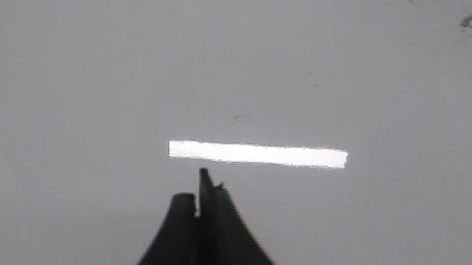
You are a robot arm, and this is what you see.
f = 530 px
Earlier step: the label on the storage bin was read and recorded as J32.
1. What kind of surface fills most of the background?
A plain grey surface with small marks.
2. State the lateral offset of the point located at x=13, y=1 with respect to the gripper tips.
Left by 12.7 centimetres.
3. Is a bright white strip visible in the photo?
Yes, it is.
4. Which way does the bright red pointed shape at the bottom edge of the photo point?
The pointed shape at the bottom edge is dark rather than bright red, and it points upward.
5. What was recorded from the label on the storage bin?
J32.
